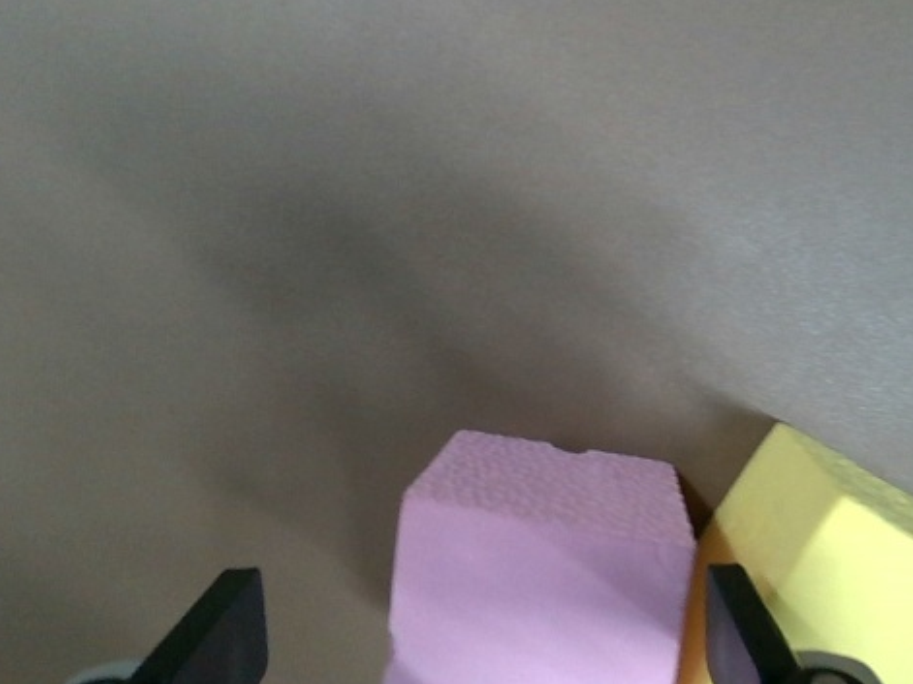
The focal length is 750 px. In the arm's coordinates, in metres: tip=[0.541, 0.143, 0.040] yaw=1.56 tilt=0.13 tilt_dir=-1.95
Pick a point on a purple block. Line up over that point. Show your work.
Purple block: pixel (541, 574)
Going straight down, the gripper lands at: (486, 574)
Gap right in the image ≈ 0.013 m
Gap up in the image ≈ 0.007 m
Image right, in the arm's axes = (cos(yaw), sin(yaw)) = (cos(1.56), sin(1.56)) = (0.011, 1.000)
Image up, in the arm's axes = (-sin(yaw), cos(yaw)) = (-1.000, 0.011)
Move = gap right × image right + gap up × image up = 0.013 × (0.011, 1.000) + 0.007 × (-1.000, 0.011) = (-0.007, 0.013) m
Goal = tip + move = (0.541, 0.143) + (-0.007, 0.013) = (0.534, 0.156) m
Length of the move = √((-0.007)² + 0.013²) = 0.015 m
Lined up already (within 0.02 m)? 0.015 < 0.02, so yes
